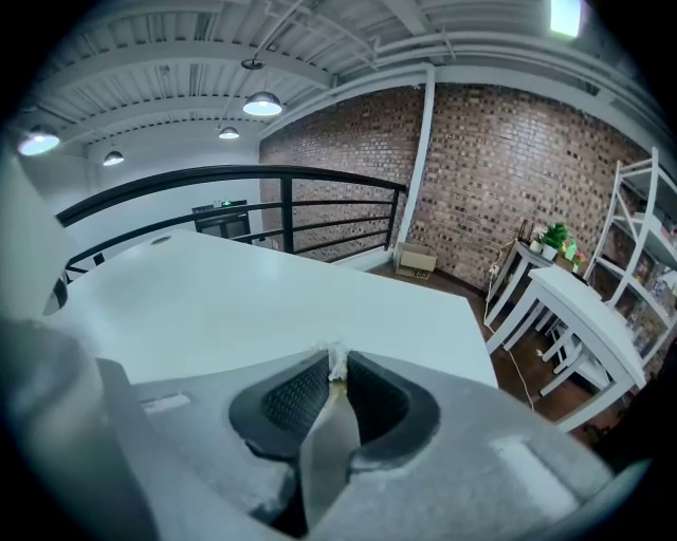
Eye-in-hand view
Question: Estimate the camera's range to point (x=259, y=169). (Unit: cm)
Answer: 73 centimetres

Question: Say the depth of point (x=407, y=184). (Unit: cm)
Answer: 181 centimetres

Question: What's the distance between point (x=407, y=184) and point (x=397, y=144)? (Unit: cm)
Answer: 57 centimetres

